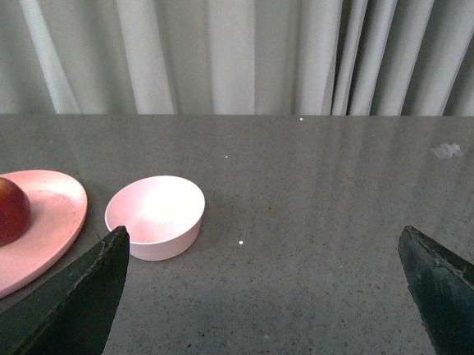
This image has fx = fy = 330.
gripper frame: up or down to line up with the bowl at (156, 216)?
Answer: Down.
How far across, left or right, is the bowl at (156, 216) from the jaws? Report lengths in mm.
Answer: 119 millimetres left.
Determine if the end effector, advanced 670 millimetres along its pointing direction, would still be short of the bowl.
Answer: No.
